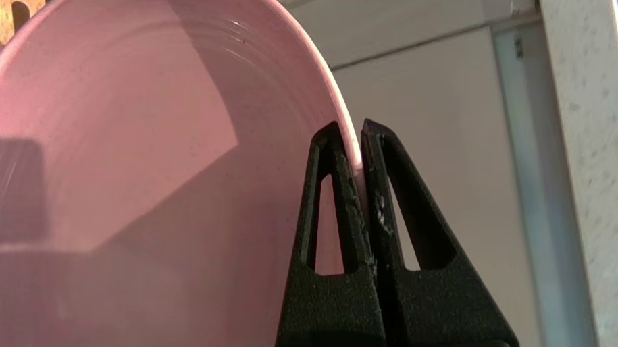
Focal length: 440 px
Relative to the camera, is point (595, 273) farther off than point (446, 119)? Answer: no
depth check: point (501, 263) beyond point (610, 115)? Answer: yes
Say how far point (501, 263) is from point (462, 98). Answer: 12.0 cm
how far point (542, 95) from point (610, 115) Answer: 4.1 cm
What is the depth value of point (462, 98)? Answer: 30.3 cm
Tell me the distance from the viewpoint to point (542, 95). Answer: 27.2 cm
